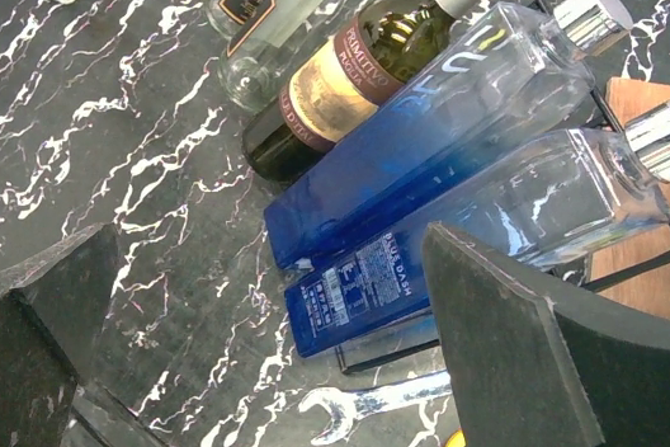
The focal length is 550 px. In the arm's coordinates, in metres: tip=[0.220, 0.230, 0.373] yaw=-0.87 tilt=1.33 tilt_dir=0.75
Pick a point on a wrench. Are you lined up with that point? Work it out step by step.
Wrench: at (348, 404)
Where the gripper would land, going straight down: (353, 365)
Error right in the picture ≈ -0.007 m
Error up in the picture ≈ -0.031 m
Picture right, in the arm's axes = (cos(yaw), sin(yaw)) = (cos(-0.87), sin(-0.87)) = (0.645, -0.764)
Picture up, in the arm's axes = (-sin(yaw), cos(yaw)) = (0.764, 0.645)
Move = error right · picture right + error up · picture up = -0.007 · (0.645, -0.764) + (-0.031) · (0.764, 0.645) = (-0.028, -0.015) m
New position = tip + move = (0.220, 0.230) + (-0.028, -0.015) = (0.192, 0.215) m
Distance to move = √((-0.028)² + (-0.015)²) = 0.032 m
Lined up (within 0.02 m)? 0.032 ≥ 0.02, so no
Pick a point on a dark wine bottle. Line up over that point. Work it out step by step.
Dark wine bottle: at (392, 38)
Where the gripper would land, going straight down: (353, 365)
Error right in the picture ≈ 0.054 m
Error up in the picture ≈ 0.204 m
Picture right, in the arm's axes = (cos(yaw), sin(yaw)) = (cos(-0.87), sin(-0.87)) = (0.645, -0.764)
Picture up, in the arm's axes = (-sin(yaw), cos(yaw)) = (0.764, 0.645)
Move = error right · picture right + error up · picture up = 0.054 · (0.645, -0.764) + 0.204 · (0.764, 0.645) = (0.191, 0.090) m
New position = tip + move = (0.220, 0.230) + (0.191, 0.090) = (0.411, 0.320) m
Distance to move = √(0.191² + 0.090²) = 0.211 m
Lined up before moving (within 0.02 m)? 0.211 ≥ 0.02, so no
